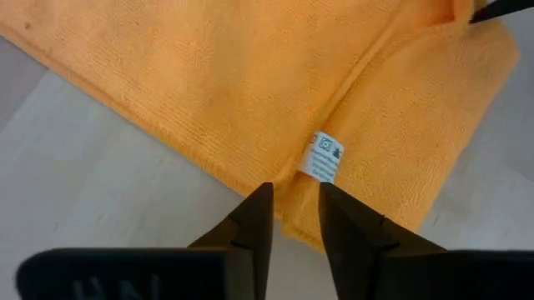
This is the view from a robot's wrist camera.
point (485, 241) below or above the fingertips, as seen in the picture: below
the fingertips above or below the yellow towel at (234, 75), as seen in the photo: below
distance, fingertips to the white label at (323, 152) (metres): 0.028
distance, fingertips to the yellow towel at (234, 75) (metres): 0.074
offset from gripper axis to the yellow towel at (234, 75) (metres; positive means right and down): [-0.028, -0.045]
